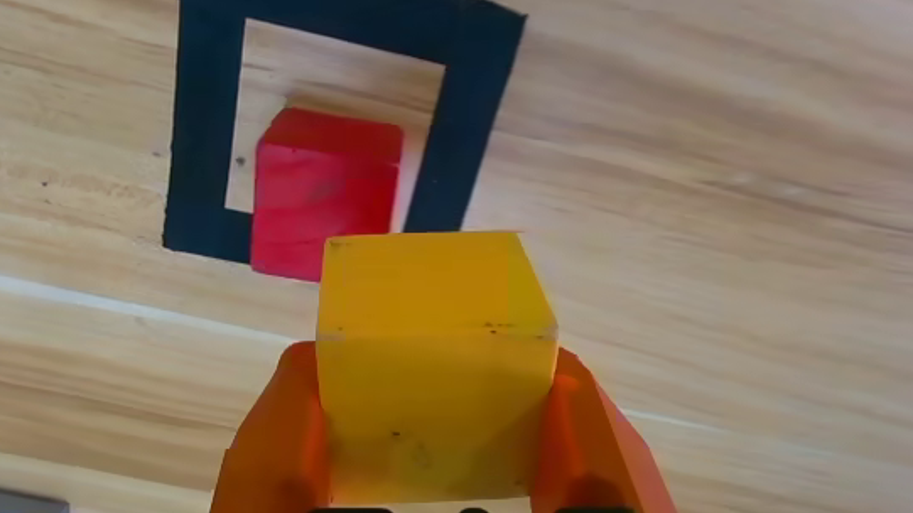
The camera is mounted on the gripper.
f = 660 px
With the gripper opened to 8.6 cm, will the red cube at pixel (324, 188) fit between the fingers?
Yes
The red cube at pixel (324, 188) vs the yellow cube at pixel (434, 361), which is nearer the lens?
Between the red cube at pixel (324, 188) and the yellow cube at pixel (434, 361), the one closer to the camera is the yellow cube.
